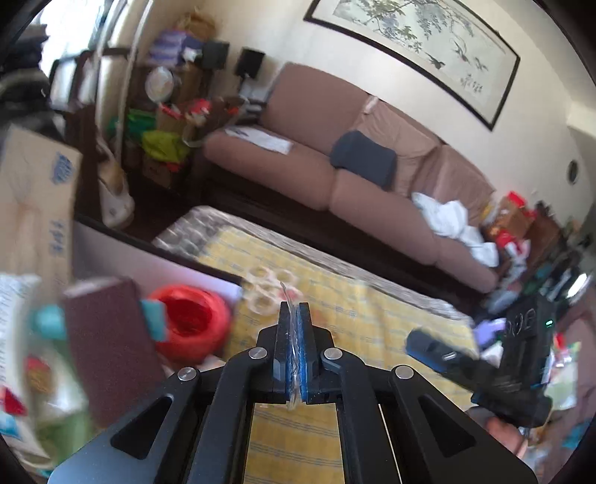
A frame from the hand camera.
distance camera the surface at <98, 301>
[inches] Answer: Around 4.4 inches.
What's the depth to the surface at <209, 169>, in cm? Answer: Around 102.5 centimeters.
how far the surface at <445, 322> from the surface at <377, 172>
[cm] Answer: Around 91.7 centimeters.
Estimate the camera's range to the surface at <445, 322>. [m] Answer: Around 0.513 meters.
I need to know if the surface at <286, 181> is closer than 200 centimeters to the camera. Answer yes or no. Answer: Yes.
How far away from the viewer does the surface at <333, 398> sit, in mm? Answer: Around 64 millimeters.
